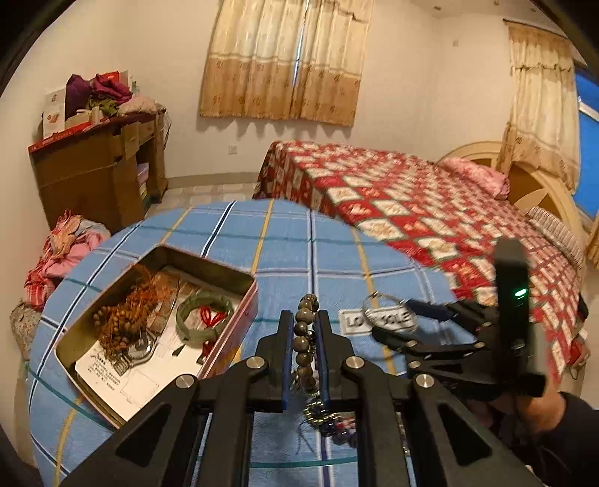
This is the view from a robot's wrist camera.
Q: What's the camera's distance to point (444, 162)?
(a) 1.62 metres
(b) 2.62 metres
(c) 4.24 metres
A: a
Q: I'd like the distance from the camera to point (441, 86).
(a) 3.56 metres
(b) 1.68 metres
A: b
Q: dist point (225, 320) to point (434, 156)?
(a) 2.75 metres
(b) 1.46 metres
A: a
